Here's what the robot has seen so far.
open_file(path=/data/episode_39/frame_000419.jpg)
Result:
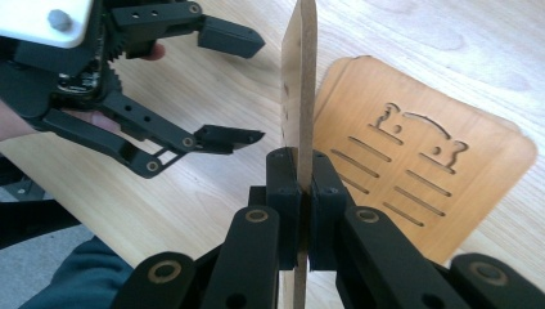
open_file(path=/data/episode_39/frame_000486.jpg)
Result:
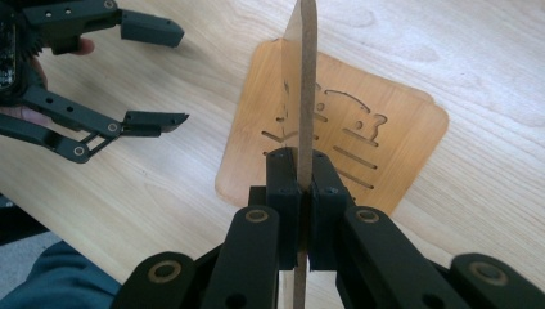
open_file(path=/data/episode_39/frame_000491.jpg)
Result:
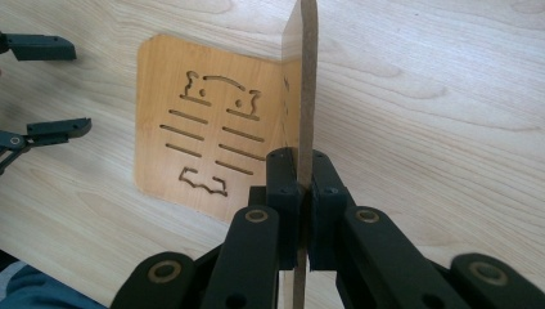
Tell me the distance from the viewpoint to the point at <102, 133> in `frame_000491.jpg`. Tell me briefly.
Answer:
Around 26.3 centimeters.
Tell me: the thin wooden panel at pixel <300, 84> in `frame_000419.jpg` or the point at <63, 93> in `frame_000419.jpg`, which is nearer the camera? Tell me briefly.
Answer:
The thin wooden panel at pixel <300, 84> in `frame_000419.jpg`, it seems.
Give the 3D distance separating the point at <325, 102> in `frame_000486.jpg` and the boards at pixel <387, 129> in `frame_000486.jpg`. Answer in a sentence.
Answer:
My estimate is 4.8 centimeters.
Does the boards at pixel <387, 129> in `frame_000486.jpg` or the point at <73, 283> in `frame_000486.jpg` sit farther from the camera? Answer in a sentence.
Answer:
The point at <73, 283> in `frame_000486.jpg`, it's more distant.
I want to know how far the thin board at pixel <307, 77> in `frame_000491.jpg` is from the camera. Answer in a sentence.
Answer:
The camera is 7.8 centimeters from the thin board at pixel <307, 77> in `frame_000491.jpg`.
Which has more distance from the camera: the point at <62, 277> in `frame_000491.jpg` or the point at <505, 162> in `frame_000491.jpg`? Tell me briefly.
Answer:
The point at <62, 277> in `frame_000491.jpg`.
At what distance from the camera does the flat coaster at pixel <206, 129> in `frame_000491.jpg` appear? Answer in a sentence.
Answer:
It's about 23.1 centimeters away.
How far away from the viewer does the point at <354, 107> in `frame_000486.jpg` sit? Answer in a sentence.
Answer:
That's 20.3 centimeters.
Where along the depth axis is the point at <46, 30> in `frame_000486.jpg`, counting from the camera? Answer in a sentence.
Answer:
Its depth is about 16.3 centimeters.
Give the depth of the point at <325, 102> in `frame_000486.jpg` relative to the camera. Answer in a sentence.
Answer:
That's 20.7 centimeters.
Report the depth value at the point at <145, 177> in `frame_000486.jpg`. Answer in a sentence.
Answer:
It's roughly 27.0 centimeters from the lens.
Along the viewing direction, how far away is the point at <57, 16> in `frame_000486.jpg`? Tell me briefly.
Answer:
Looks like 16.1 centimeters.
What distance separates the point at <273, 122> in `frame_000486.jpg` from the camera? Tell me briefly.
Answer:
About 22.0 centimeters.
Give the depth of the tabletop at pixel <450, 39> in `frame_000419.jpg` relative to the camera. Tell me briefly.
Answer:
Depth: 19.0 centimeters.
